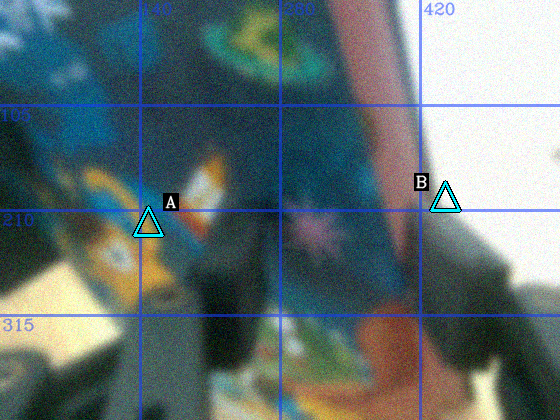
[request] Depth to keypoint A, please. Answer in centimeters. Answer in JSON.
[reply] {"value_cm": 16.8}
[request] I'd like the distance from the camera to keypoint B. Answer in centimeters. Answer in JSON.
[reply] {"value_cm": 35.0}
